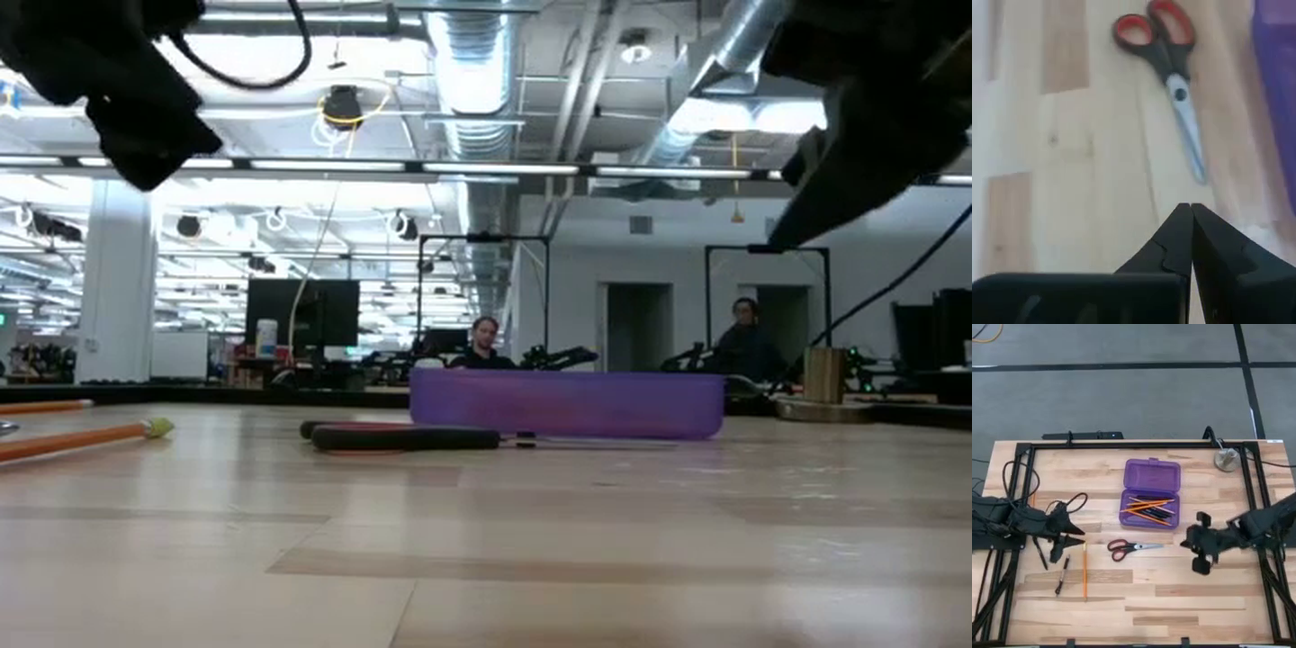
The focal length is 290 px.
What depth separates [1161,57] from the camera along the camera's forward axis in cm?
26.5

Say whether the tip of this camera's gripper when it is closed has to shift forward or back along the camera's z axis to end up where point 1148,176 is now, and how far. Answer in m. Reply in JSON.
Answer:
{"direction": "forward", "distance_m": 0.122}

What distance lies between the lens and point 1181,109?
244mm

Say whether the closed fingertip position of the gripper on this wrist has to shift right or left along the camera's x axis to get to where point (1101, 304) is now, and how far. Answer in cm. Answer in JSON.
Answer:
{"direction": "left", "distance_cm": 2.5}

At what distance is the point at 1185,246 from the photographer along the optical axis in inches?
2.76

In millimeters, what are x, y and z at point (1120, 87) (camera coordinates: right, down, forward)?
(-11, -68, 268)

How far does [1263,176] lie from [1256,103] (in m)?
0.066

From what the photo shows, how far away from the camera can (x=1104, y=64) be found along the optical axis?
0.282 meters

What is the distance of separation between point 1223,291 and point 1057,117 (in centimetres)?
22.9

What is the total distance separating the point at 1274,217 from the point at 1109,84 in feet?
0.594

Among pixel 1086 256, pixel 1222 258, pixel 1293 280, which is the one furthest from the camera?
pixel 1086 256

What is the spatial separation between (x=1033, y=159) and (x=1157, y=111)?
112mm

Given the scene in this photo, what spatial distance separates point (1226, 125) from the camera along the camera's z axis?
238 millimetres

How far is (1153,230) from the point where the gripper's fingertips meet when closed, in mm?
109

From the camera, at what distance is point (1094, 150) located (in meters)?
0.245

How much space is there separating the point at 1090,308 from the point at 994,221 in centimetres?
22.2

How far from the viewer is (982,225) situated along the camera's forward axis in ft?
0.765

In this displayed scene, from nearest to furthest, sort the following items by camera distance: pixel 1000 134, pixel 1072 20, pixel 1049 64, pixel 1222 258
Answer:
pixel 1222 258 → pixel 1000 134 → pixel 1049 64 → pixel 1072 20

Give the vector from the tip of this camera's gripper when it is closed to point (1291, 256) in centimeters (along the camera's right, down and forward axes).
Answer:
(8.7, 4.6, 8.3)

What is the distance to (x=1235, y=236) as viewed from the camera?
73mm

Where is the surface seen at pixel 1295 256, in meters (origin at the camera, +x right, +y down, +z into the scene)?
(0.111, 0.066, 0.190)

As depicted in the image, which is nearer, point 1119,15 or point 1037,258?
point 1037,258

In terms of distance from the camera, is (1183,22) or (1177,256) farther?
(1183,22)

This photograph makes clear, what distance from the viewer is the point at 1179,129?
9.53 inches

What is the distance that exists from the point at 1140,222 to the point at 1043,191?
0.082m

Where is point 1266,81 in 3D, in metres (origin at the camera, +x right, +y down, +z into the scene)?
(0.114, -0.069, 0.240)

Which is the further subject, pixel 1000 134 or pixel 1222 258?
pixel 1000 134
